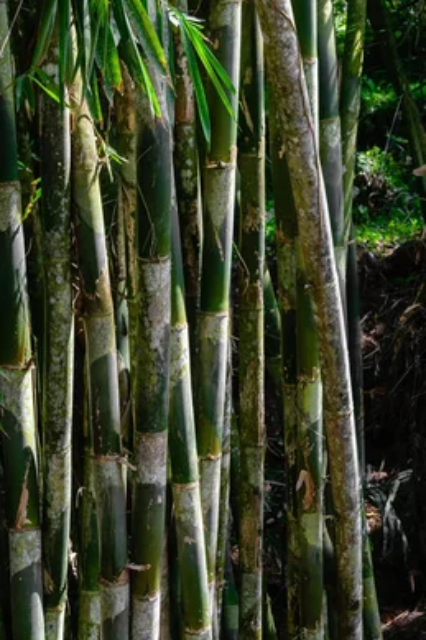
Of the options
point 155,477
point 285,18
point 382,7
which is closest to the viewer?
point 285,18

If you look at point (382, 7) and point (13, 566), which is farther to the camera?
point (382, 7)

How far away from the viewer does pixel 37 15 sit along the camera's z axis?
5.07ft

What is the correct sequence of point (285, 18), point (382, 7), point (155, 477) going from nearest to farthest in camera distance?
1. point (285, 18)
2. point (155, 477)
3. point (382, 7)

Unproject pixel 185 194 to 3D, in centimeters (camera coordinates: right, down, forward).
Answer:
(-4, -17, 170)

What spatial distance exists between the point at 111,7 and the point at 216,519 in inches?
31.8

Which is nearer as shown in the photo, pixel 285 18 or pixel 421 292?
pixel 285 18

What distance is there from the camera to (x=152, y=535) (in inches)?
64.3

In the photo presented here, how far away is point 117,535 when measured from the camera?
63.7 inches

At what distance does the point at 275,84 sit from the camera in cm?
141

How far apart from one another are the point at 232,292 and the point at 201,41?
3.18ft

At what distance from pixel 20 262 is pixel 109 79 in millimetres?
271

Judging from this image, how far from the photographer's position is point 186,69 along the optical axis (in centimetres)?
159

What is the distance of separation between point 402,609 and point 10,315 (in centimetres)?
247

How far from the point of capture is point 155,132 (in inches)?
58.2

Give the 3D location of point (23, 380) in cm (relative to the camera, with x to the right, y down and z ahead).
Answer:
(-24, 8, 154)

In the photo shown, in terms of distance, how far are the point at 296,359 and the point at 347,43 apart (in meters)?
0.74

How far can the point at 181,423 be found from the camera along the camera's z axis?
5.33ft

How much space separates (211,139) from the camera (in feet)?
5.24

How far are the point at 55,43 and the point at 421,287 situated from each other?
1.46 metres

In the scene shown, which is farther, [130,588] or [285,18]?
[130,588]

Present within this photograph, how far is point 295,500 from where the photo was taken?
1.94m

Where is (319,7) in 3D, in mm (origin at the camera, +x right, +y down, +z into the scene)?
(167, -489, 1920)
